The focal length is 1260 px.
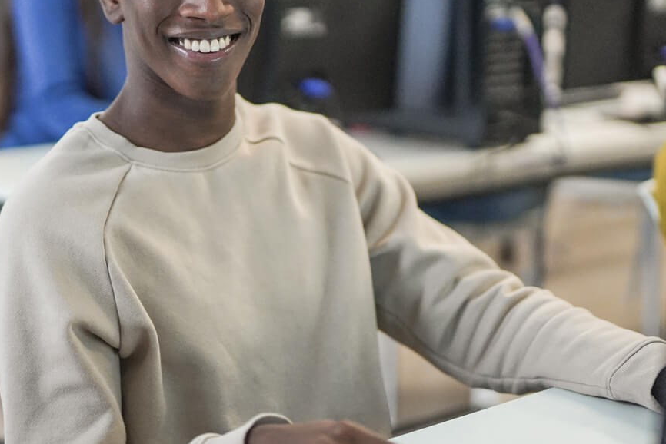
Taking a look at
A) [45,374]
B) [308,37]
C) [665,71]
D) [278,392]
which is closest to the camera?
[45,374]

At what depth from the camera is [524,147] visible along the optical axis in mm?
2720

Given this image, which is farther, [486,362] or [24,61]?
[24,61]

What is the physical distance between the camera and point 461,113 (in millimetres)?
2663

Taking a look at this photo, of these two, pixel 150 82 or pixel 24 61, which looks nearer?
pixel 150 82

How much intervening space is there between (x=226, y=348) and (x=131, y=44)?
0.30m

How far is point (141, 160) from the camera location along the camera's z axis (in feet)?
3.81

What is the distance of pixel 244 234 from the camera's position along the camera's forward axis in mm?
1200

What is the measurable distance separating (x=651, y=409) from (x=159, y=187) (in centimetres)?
49

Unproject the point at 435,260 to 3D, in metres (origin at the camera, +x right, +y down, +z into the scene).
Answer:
(0.11, 0.04, 1.35)

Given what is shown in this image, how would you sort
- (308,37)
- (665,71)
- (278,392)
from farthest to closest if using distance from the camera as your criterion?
(665,71), (308,37), (278,392)

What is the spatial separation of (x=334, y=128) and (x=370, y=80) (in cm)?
134

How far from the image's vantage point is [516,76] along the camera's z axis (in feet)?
8.69

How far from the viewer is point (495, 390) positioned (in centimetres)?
130

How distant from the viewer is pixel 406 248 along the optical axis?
135 centimetres

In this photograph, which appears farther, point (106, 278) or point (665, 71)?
point (665, 71)

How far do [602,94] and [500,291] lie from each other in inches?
86.7

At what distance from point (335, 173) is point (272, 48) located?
122 centimetres

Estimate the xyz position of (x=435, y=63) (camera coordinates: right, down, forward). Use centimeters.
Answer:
(22, -34, 266)

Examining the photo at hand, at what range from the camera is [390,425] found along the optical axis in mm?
1331

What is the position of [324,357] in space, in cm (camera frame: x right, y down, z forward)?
(-1, 14, 127)

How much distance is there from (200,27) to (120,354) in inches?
12.2

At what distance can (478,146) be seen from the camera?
8.68ft
